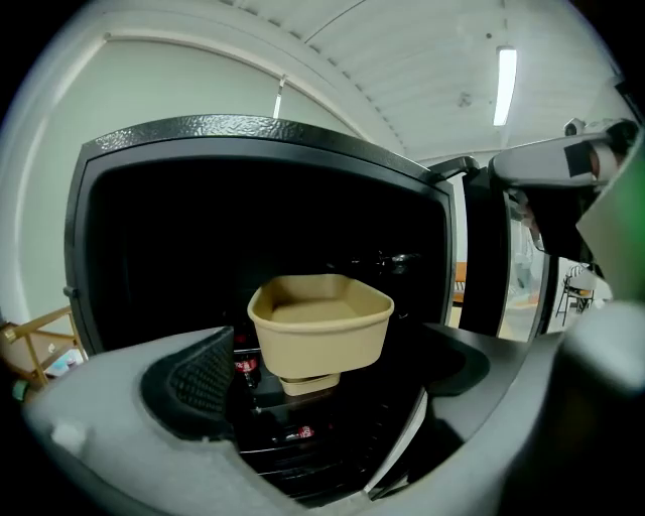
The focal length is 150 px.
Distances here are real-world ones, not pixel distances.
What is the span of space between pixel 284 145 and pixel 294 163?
0.52 inches

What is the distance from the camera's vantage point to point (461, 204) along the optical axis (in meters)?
2.12

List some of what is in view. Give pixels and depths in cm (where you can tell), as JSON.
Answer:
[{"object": "fridge", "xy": [172, 252]}, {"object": "bottles", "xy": [245, 368], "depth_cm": 28.3}, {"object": "beige container", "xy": [320, 324]}, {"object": "long ceiling lamp", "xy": [506, 86]}]

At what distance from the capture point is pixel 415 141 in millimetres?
2136

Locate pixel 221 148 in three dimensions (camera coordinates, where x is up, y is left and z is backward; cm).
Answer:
(6.2, 6.0, -6.8)

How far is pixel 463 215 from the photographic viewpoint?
2123mm

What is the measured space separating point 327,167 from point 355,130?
2333mm

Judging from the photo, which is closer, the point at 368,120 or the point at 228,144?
the point at 228,144

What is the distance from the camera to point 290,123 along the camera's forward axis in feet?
0.26

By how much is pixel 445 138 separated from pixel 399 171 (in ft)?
10.88

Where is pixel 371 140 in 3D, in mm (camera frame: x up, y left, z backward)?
(1709, -707, -1888)

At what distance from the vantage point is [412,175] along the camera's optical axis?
120 millimetres

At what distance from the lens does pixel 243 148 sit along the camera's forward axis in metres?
0.07

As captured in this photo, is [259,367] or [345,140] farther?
[259,367]

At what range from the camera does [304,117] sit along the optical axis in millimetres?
1163

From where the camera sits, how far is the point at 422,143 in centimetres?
214.0

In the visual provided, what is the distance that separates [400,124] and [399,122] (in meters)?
0.05
